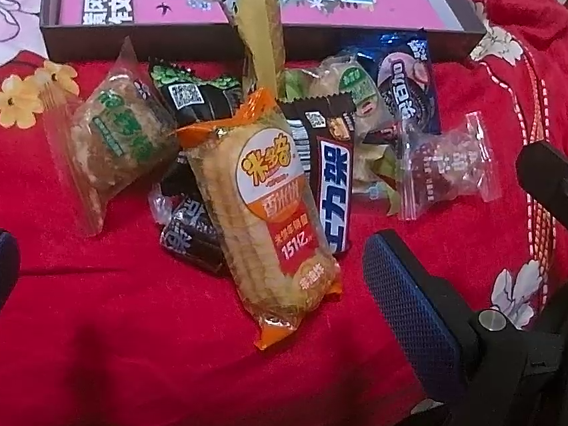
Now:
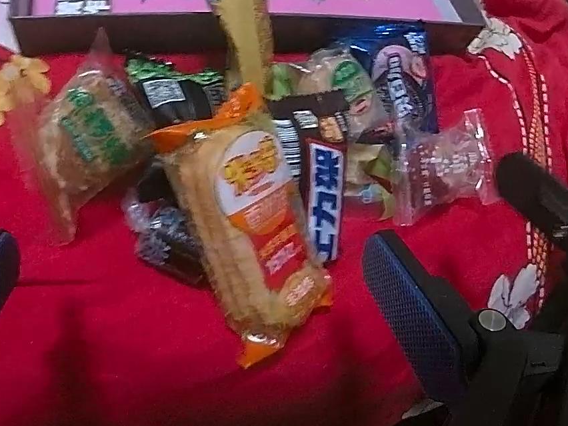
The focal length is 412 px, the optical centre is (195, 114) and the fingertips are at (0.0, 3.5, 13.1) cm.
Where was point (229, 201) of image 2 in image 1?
[247, 191]
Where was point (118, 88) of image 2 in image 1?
[144, 91]
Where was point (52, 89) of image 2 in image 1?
[82, 92]
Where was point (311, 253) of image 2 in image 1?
[322, 242]
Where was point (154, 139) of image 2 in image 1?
[179, 135]
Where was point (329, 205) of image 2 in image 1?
[338, 199]
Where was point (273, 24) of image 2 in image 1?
[285, 34]
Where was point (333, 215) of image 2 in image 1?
[342, 208]
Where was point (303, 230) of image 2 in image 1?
[314, 221]
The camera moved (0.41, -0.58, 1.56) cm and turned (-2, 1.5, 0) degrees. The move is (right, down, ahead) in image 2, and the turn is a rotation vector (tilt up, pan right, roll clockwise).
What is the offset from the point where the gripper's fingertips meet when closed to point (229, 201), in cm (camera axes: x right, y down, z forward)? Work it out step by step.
Same point in image 1: (247, 191)
Lens distortion: small
Without the rotation = (247, 191) rotated by (2, -1.5, 0) degrees = (236, 176)
Shift in y = 176 - 201 = -25 px
Pixels from centre = 176 - 114 = 62 px
Depth = (focal length * move down - pixels from centre * move ahead) / shift = (412 * (-0.58) - 62 * 1.56) / (-25) = (-238.96 - 96.72) / (-25) = -335.68 / (-25) = 13.4 cm
Right of the camera = (x - centre x) * depth / focal length = (229 - 195) * 13.4 / 412 = 1.1 cm
Down from the camera = (y - centre y) * depth / focal length = (201 - 114) * 13.4 / 412 = 2.8 cm
From the fingertips = (right, down, depth) - fingertips = (1.1, 2.8, 13.4) - (0.0, 3.5, 13.1) = (1.1, -0.7, 0.3) cm
If I closed now, would that point be between the fingertips? yes
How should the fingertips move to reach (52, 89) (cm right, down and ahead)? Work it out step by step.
Same point in image 1: (82, 92)
Lens distortion: too large to triangulate
Depth by eye: about 18.1 cm
Right of the camera: about -6.6 cm
Down from the camera: about -1.1 cm
From the fingertips = (right, down, depth) - fingertips = (-6.6, -1.1, 18.1) - (0.0, 3.5, 13.1) = (-6.6, -4.6, 5.0) cm
If I closed now, would that point be between the fingertips? no
